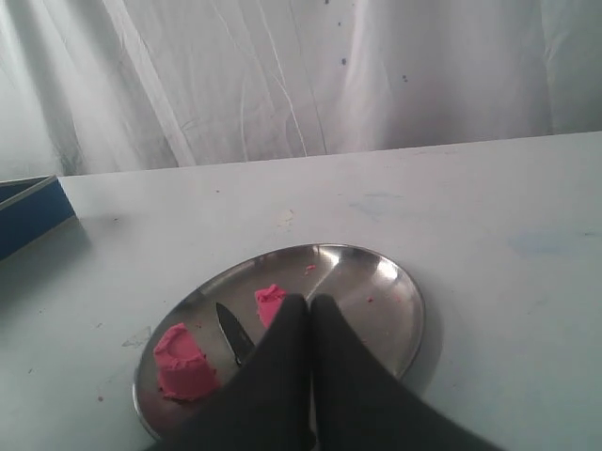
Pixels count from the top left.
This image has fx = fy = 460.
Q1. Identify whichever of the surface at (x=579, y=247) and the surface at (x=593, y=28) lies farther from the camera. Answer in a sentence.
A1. From the camera's viewpoint, the farther of the surface at (x=579, y=247) and the surface at (x=593, y=28) is the surface at (x=593, y=28).

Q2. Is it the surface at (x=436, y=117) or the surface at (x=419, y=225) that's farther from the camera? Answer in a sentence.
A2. Checking the surface at (x=436, y=117) against the surface at (x=419, y=225), the farther from the camera turns out to be the surface at (x=436, y=117).

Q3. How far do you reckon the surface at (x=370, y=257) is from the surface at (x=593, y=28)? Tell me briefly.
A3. Straight-line distance, the surface at (x=370, y=257) to the surface at (x=593, y=28): 0.465m.

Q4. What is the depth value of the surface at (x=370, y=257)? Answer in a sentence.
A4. Seen from the camera, the surface at (x=370, y=257) lies at a depth of 0.501m.

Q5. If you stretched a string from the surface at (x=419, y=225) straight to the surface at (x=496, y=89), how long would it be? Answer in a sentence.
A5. The segment joining the surface at (x=419, y=225) and the surface at (x=496, y=89) has a length of 0.312m.

